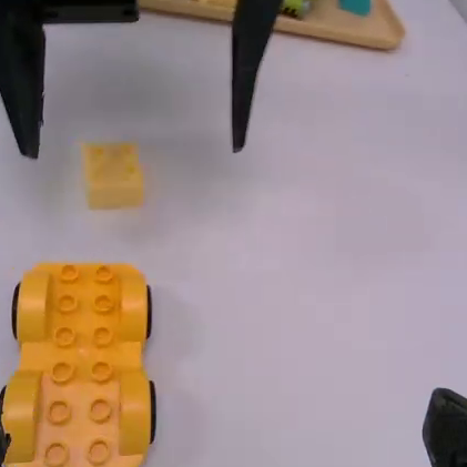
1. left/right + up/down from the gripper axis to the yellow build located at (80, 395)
left by 2.1 inches / down by 2.2 inches
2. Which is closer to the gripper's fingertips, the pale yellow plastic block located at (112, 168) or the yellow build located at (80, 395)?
the yellow build
